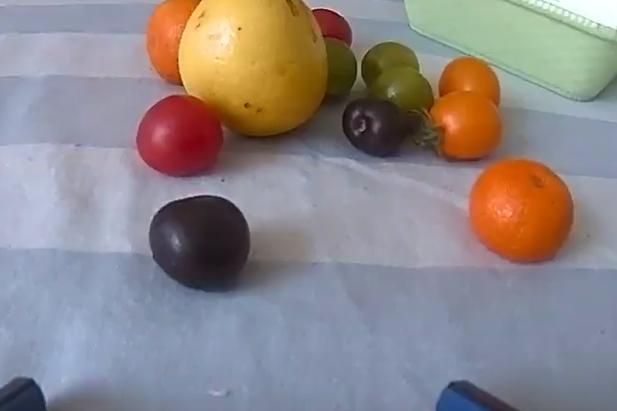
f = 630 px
Carrying the pale green basket seen at (542, 17) to the red tomato seen at (180, 137) means a horizontal move to the left in the frame.
To place the pale green basket seen at (542, 17) at the dark plum-like fruit seen at (198, 236), the robot would have to move it horizontally to the left in the image.
Which way the orange tomato seen at (171, 9) moves to reach the pale green basket seen at (542, 17), left or right in the image: right.
depth from camera, the dark plum-like fruit seen at (198, 236) vs the orange tomato seen at (171, 9): closer
the on-screen vertical direction for getting the red tomato seen at (180, 137) to the dark plum-like fruit seen at (198, 236) is down
Sliding the dark plum-like fruit seen at (198, 236) over to the pale green basket seen at (542, 17) would move it in the image in this vertical direction: up.
the pale green basket seen at (542, 17) is the destination; in depth from the camera, the dark plum-like fruit seen at (198, 236) goes farther
